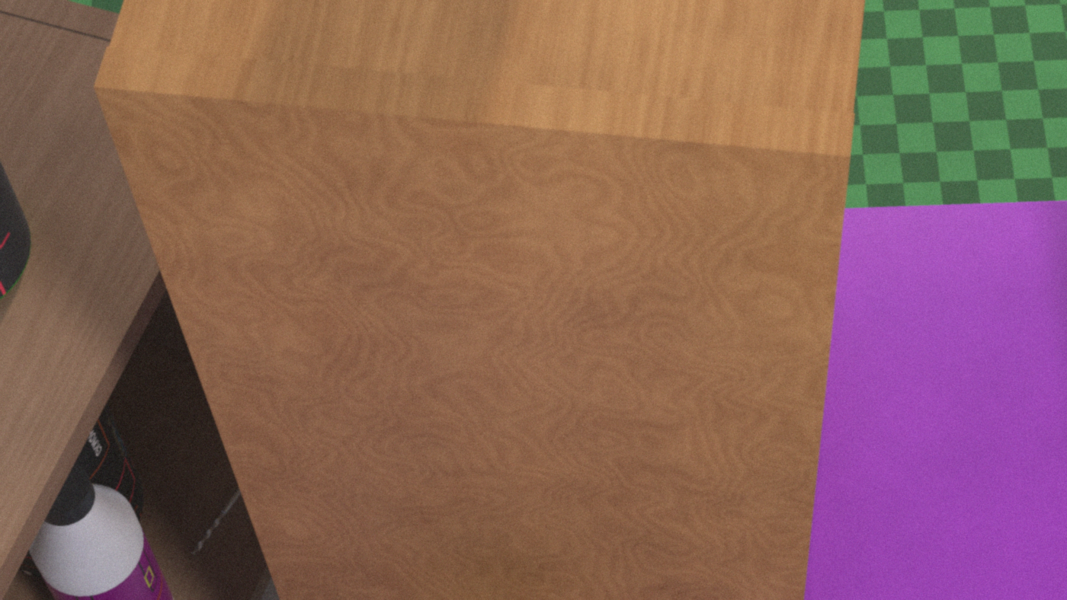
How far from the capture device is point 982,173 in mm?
2531

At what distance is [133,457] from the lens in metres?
1.301

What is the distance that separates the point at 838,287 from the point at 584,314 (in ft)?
2.020

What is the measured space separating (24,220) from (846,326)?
0.536 meters

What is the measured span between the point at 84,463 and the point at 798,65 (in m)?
0.609

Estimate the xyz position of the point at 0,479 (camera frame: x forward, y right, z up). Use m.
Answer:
(0.951, -0.225, -0.076)

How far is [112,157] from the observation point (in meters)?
1.038

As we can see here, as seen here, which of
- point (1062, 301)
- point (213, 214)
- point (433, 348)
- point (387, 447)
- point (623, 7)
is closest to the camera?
point (623, 7)

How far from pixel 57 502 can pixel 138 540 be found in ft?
0.207

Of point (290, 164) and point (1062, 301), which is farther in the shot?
point (1062, 301)

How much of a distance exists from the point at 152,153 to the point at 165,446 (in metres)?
0.606

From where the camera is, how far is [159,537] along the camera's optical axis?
1272mm

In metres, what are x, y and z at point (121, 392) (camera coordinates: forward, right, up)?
(1.325, -0.242, -0.054)

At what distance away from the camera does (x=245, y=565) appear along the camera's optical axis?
4.134ft

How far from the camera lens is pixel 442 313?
0.776 m

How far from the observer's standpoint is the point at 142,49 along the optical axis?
27.56 inches

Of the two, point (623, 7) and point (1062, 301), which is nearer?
point (623, 7)

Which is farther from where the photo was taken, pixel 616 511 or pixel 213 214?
pixel 616 511

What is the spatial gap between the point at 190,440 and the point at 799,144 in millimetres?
708

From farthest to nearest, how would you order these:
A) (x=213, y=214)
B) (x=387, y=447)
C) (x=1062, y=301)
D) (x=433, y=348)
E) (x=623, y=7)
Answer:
(x=1062, y=301) → (x=387, y=447) → (x=433, y=348) → (x=213, y=214) → (x=623, y=7)

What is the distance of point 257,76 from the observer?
0.692 metres

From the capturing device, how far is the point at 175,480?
4.237ft

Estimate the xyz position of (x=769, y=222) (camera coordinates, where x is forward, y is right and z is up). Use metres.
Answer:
(0.698, 0.073, 0.024)
